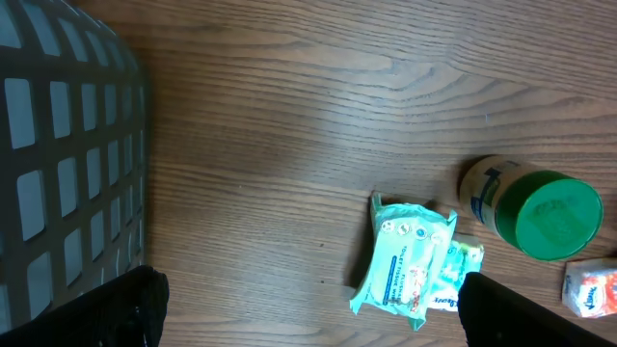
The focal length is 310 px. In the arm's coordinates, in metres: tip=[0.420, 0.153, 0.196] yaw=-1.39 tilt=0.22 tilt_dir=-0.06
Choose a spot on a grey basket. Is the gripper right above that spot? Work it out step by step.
Grey basket: pixel (73, 87)
Spot straight below the gripper: (296, 159)
Offset right in the image ≈ -0.103 m
Offset up in the image ≈ 0.059 m
Image right, in the arm's axes = (cos(yaw), sin(yaw)) = (cos(-1.39), sin(-1.39)) = (0.180, -0.984)
Image up, in the arm's axes = (-sin(yaw), cos(yaw)) = (0.984, 0.180)
Move = offset right * image right + offset up * image up = -0.103 * (0.180, -0.984) + 0.059 * (0.984, 0.180) = (0.040, 0.112) m
New position = tip + move = (0.420, 0.153) + (0.040, 0.112) = (0.460, 0.265) m
Length of the move = sqrt(0.040^2 + 0.112^2) = 0.119 m
Lined up (within 0.02 m)? 0.119 >= 0.02, so no
